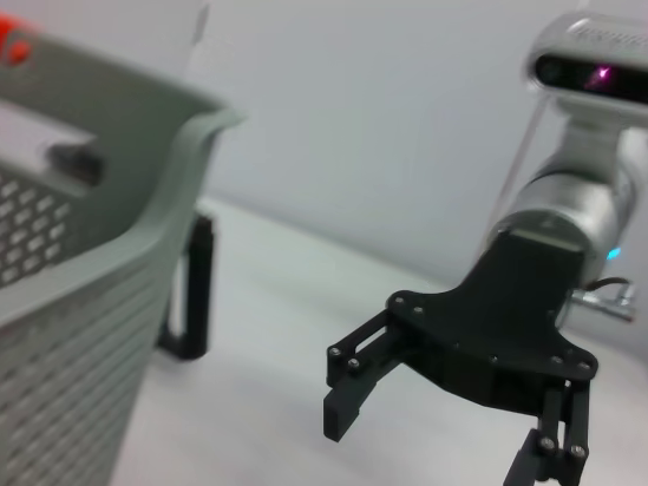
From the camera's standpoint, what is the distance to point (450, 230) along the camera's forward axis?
802 mm

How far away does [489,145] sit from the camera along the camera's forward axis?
77.0 cm

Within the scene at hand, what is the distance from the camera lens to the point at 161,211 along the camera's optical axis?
233 mm

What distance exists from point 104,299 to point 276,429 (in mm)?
230

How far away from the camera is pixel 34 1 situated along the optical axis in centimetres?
53.3

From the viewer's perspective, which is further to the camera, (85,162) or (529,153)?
(529,153)

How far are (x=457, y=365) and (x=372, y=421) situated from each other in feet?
0.60

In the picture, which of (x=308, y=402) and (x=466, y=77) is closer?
(x=308, y=402)

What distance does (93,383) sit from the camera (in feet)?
0.79

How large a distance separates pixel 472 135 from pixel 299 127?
0.620 ft

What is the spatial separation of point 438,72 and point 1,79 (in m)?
0.52

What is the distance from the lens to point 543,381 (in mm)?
295

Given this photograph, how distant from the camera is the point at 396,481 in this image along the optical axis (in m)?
0.42

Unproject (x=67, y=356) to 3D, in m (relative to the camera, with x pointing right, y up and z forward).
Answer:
(-0.076, -0.034, 0.213)

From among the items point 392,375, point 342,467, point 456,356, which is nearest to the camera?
point 456,356

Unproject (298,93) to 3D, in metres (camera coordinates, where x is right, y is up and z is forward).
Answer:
(-0.029, 0.165, 0.795)

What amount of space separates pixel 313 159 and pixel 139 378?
0.54 meters

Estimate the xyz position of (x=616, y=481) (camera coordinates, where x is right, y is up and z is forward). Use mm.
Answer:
(201, -165, 506)

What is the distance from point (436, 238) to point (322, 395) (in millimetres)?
362

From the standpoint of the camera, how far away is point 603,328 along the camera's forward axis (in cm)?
78.9

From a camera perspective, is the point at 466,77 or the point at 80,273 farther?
the point at 466,77

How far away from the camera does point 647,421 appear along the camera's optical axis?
0.62 m

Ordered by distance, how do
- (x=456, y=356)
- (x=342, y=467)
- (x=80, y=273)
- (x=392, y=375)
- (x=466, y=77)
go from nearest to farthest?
1. (x=80, y=273)
2. (x=456, y=356)
3. (x=342, y=467)
4. (x=392, y=375)
5. (x=466, y=77)
